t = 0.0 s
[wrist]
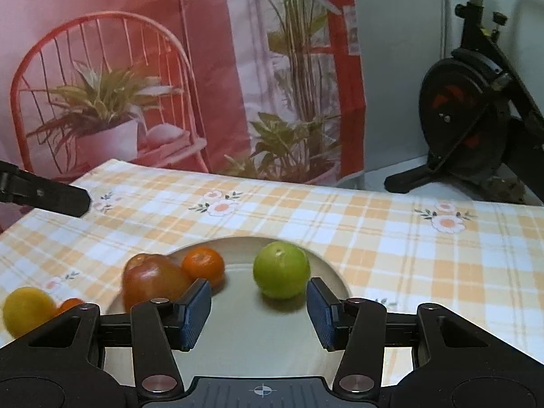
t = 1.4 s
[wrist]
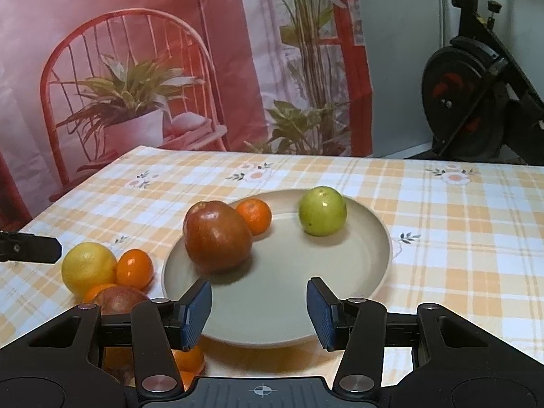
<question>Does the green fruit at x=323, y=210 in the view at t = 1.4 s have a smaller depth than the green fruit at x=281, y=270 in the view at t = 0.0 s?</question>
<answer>No.</answer>
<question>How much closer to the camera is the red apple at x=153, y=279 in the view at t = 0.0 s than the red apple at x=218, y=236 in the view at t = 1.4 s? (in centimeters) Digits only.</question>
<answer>4.5</answer>
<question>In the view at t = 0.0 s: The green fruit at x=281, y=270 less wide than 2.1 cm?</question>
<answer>No.</answer>
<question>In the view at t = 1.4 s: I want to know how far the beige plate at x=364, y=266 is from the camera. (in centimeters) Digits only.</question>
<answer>27.1</answer>
